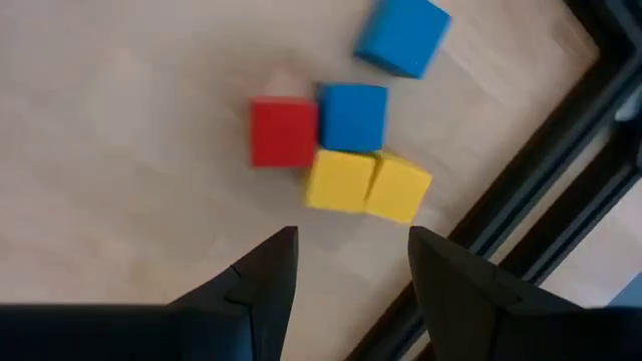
- If the gripper moves 10cm forward, will its fingertips undershoot the blue cube @ (353, 116)? (yes/no)
- No
- In this wrist camera shot, should the red cube @ (283, 131) be moved to the right or to the left to line up with the gripper?
- Right
- Would the fingertips stop short of the red cube @ (283, 131) with the gripper advancing 3cm? (yes/no)
- Yes
